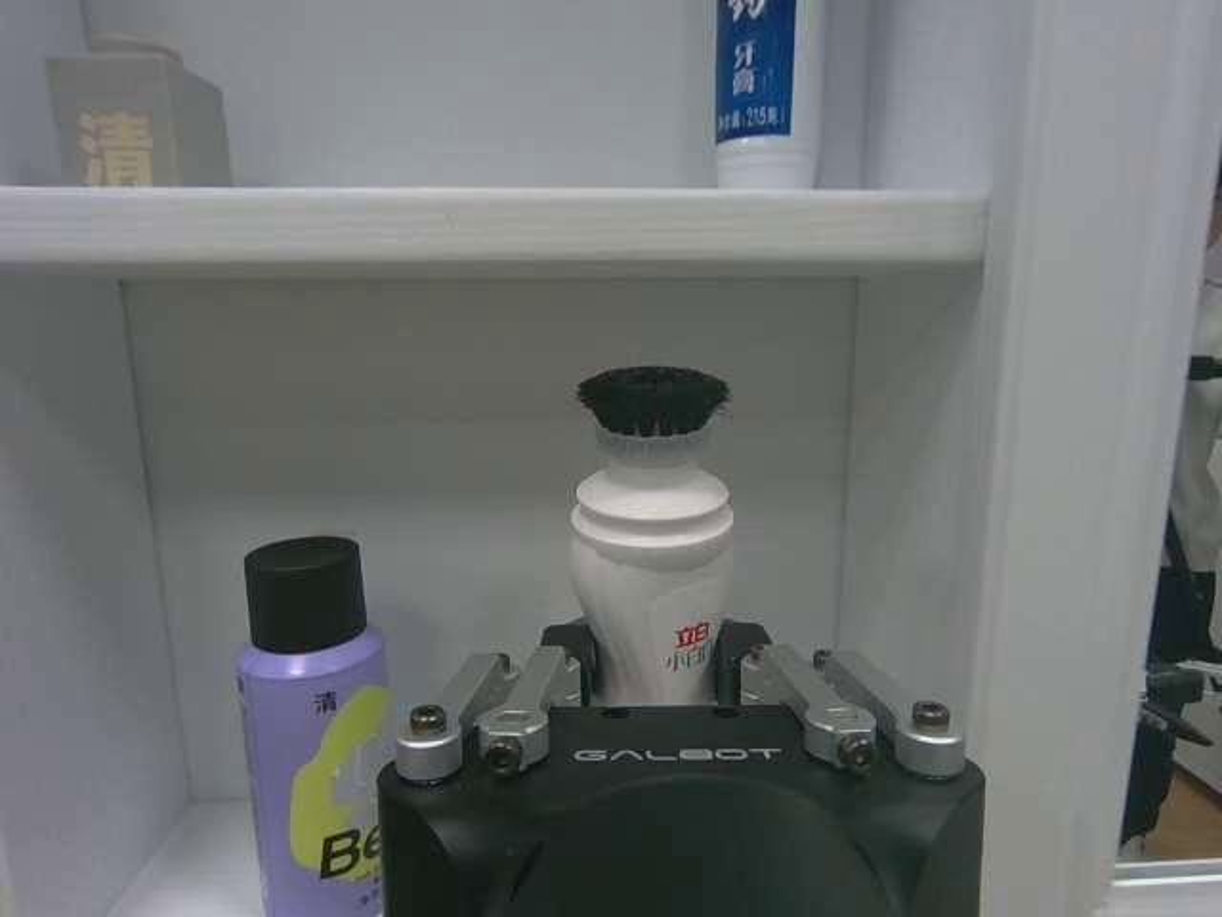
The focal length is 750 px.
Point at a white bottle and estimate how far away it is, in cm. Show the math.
Location: (770, 39)
Endpoints: (716, 94), (821, 94)
Apparent span = 821 - 716 = 105 px
Real span ≈ 3.1 cm
Depth = focal length × real span / apparent span = 750 × 3.1 / 105 = 22.1 cm
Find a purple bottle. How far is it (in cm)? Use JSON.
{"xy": [312, 677], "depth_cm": 20.6}
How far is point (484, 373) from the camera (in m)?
0.269
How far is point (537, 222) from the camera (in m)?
0.176
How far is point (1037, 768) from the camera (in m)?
0.192
